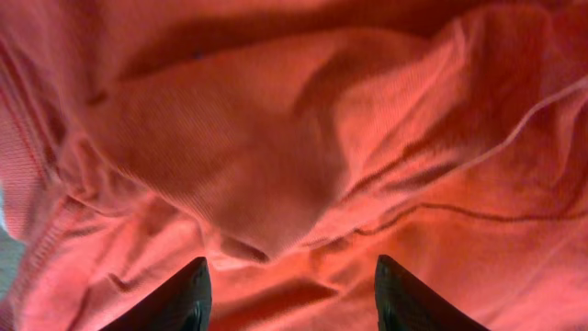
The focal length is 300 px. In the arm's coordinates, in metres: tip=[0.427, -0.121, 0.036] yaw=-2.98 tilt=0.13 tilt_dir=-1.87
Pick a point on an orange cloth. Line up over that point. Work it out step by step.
Orange cloth: at (288, 138)
Going straight down, the gripper lands at: (291, 259)
Gap right in the picture ≈ -0.001 m
Gap up in the picture ≈ 0.040 m
Picture right, in the arm's axes = (cos(yaw), sin(yaw)) = (cos(-2.98), sin(-2.98)) = (-0.987, -0.161)
Picture up, in the arm's axes = (-sin(yaw), cos(yaw)) = (0.161, -0.987)
Move = gap right × picture right + gap up × picture up = -0.001 × (-0.987, -0.161) + 0.040 × (0.161, -0.987) = (0.007, -0.039) m
New position = tip + move = (0.427, -0.121) + (0.007, -0.039) = (0.434, -0.160) m
Distance to move = √(0.007² + (-0.039)²) = 0.040 m
Lined up before the move (within 0.02 m)? 0.040 ≥ 0.02, so no
